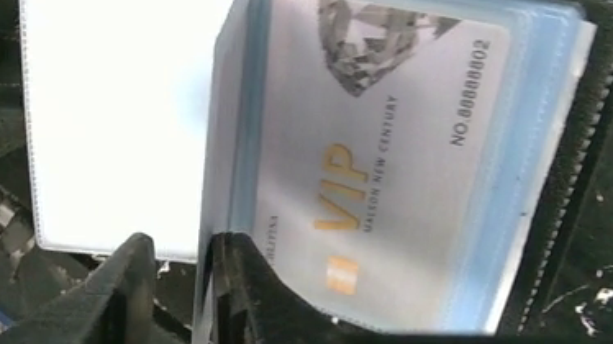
Image-space vertical direction of the card holder at pixel x=392, y=20 relative to the silver credit card: up or down?
up
Is the silver credit card narrow enough to fit between fingers with a 2 cm opening? Write 1 for yes and 0 for no.
0
